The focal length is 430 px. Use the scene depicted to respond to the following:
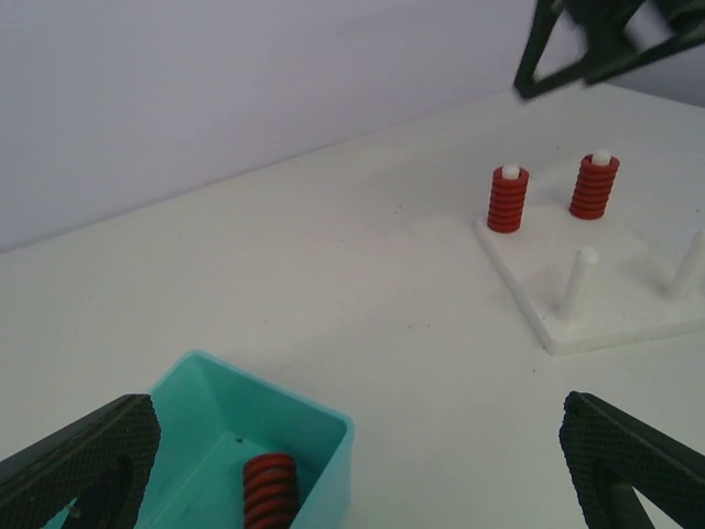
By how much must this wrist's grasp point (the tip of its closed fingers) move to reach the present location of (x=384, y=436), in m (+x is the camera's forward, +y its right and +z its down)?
(0.166, 0.020, 0.067)

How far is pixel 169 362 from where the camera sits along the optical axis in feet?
1.068

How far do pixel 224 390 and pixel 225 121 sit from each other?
367 mm

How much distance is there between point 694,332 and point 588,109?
1.314ft

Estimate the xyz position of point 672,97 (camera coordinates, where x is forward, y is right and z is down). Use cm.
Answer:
(64.7, 48.7, -26.0)

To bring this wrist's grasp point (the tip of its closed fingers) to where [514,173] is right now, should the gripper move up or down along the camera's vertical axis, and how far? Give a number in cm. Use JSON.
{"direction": "up", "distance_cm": 11.5}

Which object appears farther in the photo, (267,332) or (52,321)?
(52,321)

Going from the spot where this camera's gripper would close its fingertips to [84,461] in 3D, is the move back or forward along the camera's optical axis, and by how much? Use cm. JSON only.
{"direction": "back", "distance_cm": 2.3}

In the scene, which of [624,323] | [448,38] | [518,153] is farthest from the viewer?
[448,38]

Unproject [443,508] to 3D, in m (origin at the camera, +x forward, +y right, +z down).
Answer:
(0.227, 0.049, 0.127)

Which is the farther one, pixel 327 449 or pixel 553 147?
pixel 553 147

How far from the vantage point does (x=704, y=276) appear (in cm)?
32.5

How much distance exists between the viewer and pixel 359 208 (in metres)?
0.458

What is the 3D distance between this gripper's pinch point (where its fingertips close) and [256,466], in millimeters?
154

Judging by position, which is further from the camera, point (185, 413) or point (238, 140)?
point (238, 140)

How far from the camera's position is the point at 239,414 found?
25.2 cm

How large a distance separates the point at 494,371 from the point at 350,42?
0.432 meters

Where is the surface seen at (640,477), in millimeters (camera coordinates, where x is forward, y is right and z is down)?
(69, 46, 33)

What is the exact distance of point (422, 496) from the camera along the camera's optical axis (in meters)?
0.232

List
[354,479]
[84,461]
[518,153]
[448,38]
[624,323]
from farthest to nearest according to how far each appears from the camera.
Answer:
1. [448,38]
2. [518,153]
3. [624,323]
4. [354,479]
5. [84,461]

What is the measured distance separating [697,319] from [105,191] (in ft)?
1.860

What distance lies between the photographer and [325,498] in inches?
7.30

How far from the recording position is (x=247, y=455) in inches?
10.16

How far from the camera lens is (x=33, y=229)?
1.548ft

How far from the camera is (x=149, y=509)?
0.758ft

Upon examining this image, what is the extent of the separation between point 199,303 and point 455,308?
0.703 ft

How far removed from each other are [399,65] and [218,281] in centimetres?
38.6
